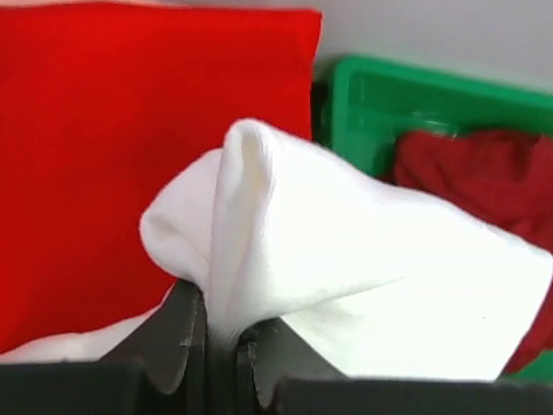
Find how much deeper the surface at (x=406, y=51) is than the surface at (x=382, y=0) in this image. 0.058m
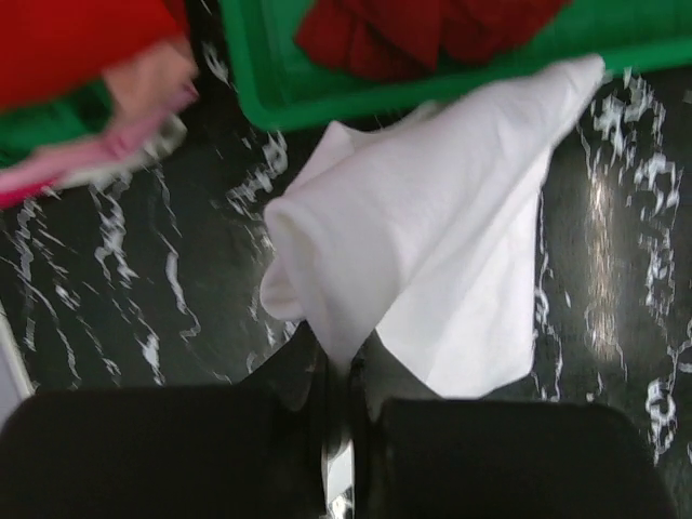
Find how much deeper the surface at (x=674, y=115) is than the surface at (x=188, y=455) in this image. 0.267m
